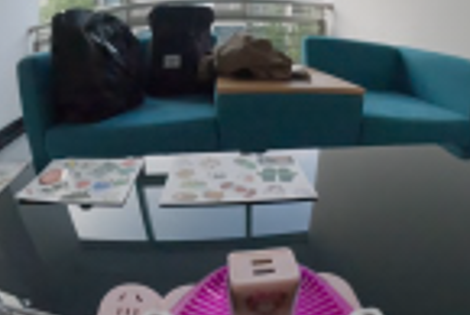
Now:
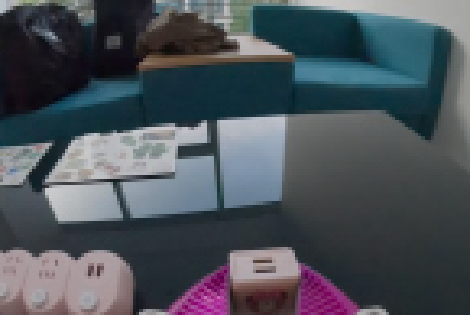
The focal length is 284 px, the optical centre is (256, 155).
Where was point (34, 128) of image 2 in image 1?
[89, 141]
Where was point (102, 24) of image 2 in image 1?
[158, 42]
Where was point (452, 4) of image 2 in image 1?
out of view
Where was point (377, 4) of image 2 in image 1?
[420, 40]
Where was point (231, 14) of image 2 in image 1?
hidden
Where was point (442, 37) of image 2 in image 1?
out of view
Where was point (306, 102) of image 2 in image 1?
[371, 134]
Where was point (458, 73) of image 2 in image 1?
out of view
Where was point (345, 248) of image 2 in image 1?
out of view
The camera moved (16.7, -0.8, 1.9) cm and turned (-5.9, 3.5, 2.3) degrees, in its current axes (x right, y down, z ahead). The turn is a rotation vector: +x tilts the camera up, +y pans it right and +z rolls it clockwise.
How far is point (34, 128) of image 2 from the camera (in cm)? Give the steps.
In image 1: (89, 141)
Lens distortion: too large to triangulate
Depth ≈ 71.2 cm
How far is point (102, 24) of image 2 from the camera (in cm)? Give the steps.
In image 1: (158, 42)
Lens distortion: too large to triangulate
Depth ≈ 103.0 cm
